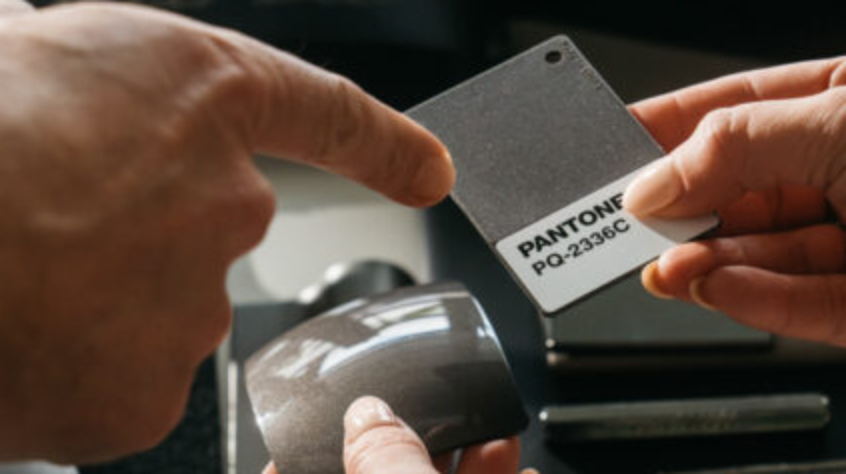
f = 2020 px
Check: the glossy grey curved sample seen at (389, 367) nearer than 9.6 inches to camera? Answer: no
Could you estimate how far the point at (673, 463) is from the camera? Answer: 24.6 inches
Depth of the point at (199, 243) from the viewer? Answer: 19.4 inches
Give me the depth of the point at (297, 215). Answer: 28.6 inches
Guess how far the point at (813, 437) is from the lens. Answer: 24.8 inches
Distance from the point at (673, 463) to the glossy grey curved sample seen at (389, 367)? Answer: 4.0 inches
